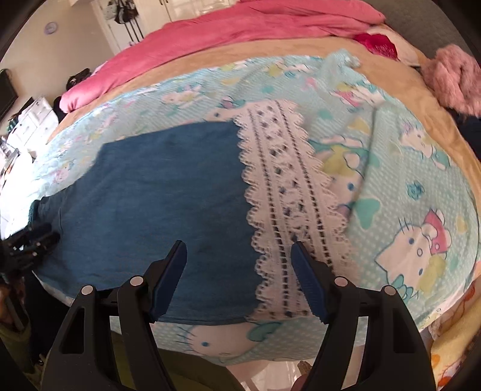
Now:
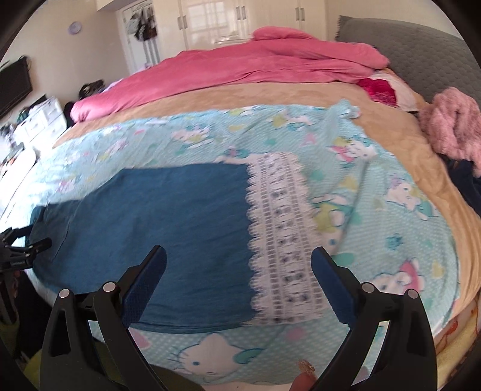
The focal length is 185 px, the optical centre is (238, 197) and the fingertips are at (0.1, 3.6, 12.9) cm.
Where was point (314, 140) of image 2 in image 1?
[315, 85]
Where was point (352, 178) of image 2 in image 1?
[362, 121]
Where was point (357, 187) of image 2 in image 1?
[369, 131]
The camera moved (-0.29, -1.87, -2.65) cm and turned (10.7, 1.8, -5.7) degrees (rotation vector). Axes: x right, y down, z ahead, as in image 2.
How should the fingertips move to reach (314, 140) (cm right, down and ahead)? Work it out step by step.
Match in image 1: (315, 85)
Lens distortion: too large to triangulate
Depth by eye ≈ 28.9 cm
Right of the camera ≈ 13.0 cm
Down from the camera ≈ -9.8 cm
Offset = (right, down, depth) - fingertips = (13.0, -9.8, 28.9) - (0.1, 3.6, 12.9) = (12.9, -13.4, 16.0) cm
Between the fingers? no
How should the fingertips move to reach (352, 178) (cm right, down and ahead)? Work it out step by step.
Match in image 1: (362, 121)
Lens distortion: too large to triangulate
Depth by eye ≈ 22.9 cm
Right of the camera ≈ 16.3 cm
Down from the camera ≈ -2.7 cm
Offset = (right, down, depth) - fingertips = (16.3, -2.7, 22.9) - (0.1, 3.6, 12.9) = (16.2, -6.3, 10.0) cm
Between the fingers? no
